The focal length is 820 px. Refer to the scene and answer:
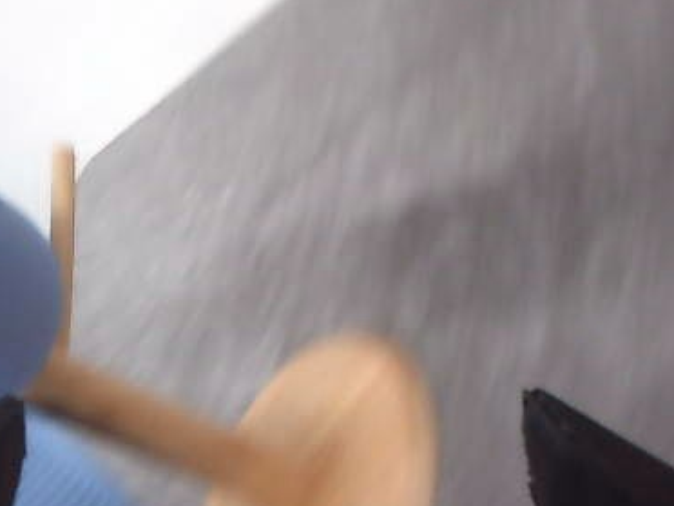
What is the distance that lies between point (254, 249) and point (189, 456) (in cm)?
23.5

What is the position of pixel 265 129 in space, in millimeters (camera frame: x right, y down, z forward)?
(-56, -97, 638)

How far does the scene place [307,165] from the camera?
549 mm

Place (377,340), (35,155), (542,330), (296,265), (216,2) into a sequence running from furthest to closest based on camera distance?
(35,155), (216,2), (296,265), (377,340), (542,330)

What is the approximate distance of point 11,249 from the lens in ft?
0.737

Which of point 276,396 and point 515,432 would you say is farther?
point 276,396

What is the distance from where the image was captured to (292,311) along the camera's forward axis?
47.3 centimetres

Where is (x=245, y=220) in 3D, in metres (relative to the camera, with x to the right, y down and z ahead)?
(-0.066, -0.024, 0.589)

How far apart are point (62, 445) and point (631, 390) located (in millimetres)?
191

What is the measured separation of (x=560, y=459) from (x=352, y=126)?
42.8 cm

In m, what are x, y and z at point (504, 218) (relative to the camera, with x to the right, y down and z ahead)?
(0.073, -0.015, 0.367)

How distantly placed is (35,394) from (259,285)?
9.27 inches

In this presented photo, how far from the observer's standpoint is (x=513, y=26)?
17.02 inches

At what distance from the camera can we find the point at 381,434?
0.344 metres

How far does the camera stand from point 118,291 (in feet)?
2.420

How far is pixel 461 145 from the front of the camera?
419 mm

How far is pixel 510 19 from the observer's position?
0.438m

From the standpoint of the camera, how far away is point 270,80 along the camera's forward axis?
2.232ft

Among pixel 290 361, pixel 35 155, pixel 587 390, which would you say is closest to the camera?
pixel 587 390

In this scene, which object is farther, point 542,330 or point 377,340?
point 377,340

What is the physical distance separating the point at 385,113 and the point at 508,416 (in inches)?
9.39

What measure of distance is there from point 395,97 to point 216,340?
0.193 metres

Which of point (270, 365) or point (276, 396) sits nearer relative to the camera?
point (276, 396)
